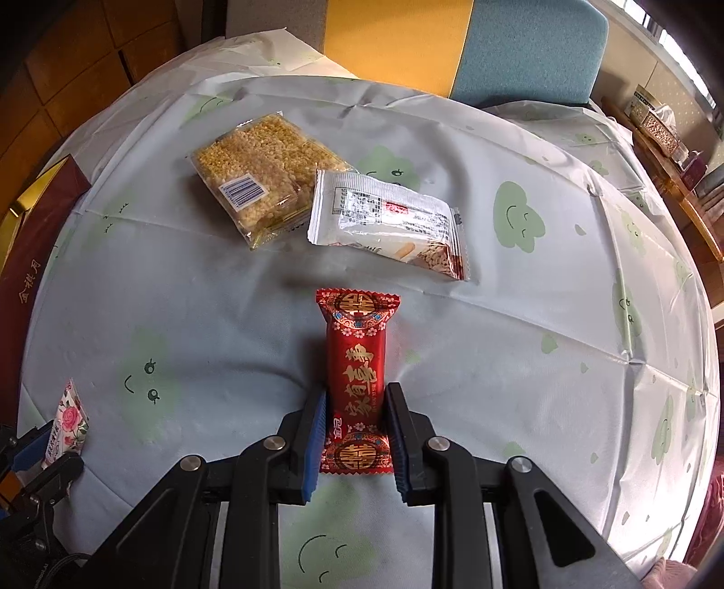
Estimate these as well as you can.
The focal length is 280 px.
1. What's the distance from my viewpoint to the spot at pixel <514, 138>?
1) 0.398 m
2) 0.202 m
2) 0.202 m
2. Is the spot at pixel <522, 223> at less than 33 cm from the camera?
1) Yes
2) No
1) Yes
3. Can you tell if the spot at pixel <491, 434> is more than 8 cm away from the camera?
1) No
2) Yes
2) Yes
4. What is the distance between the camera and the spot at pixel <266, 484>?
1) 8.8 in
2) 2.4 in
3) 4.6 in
2) 2.4 in
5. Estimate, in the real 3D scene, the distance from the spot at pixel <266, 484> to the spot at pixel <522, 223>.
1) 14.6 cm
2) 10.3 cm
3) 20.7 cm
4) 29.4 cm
3) 20.7 cm
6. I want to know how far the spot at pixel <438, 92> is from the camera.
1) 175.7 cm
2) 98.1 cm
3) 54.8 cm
3) 54.8 cm
